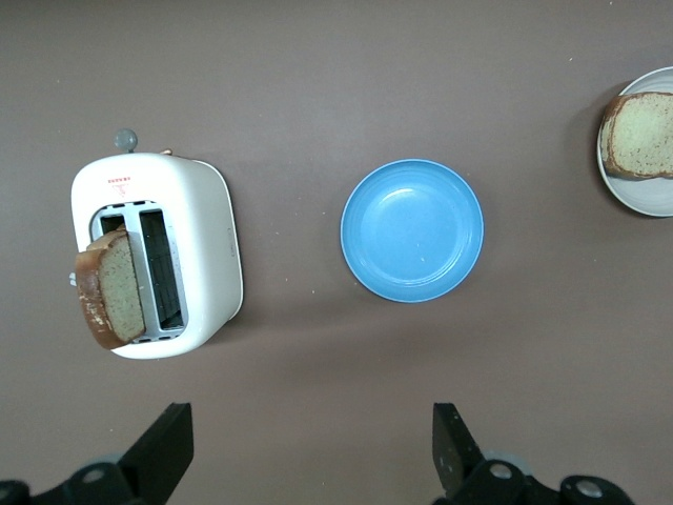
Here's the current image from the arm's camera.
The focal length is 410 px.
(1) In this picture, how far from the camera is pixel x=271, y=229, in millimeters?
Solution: Around 587 mm.
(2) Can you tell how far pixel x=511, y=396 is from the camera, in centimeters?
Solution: It's 62.2 cm away.
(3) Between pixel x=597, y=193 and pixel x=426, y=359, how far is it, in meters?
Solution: 0.346 m or so.
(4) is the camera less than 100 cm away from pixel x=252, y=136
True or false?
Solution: True.
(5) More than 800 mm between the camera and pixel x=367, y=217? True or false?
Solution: False.
